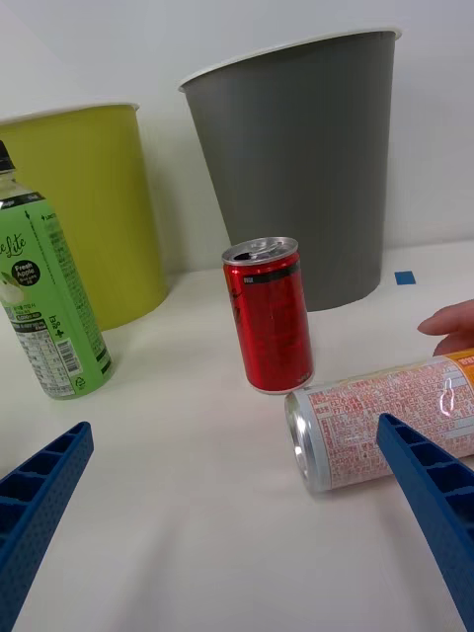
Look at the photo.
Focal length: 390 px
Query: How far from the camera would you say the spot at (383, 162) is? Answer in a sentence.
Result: From the viewpoint of this photo, the spot at (383, 162) is 36.6 cm away.
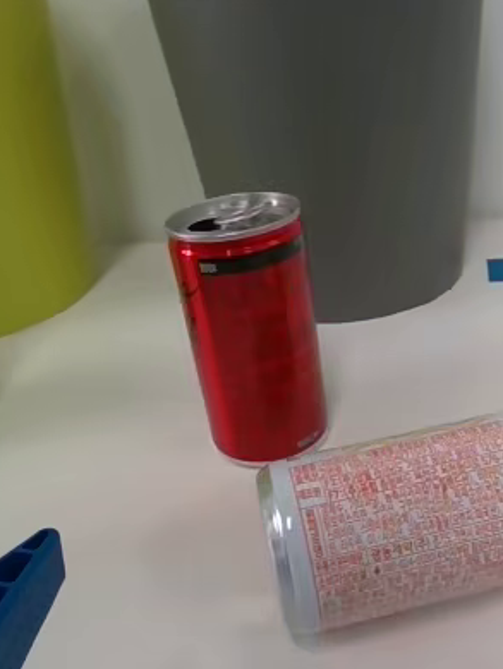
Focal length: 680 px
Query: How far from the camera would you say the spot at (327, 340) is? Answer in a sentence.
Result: From the viewpoint of this photo, the spot at (327, 340) is 38.0 cm away.
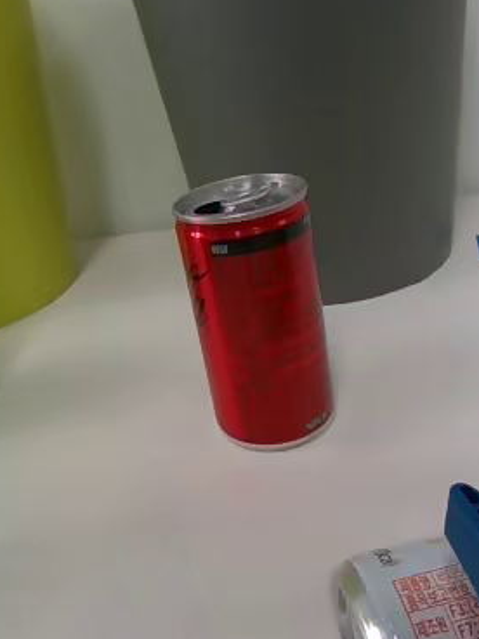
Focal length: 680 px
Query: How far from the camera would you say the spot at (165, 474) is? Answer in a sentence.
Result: From the viewpoint of this photo, the spot at (165, 474) is 28.4 cm away.
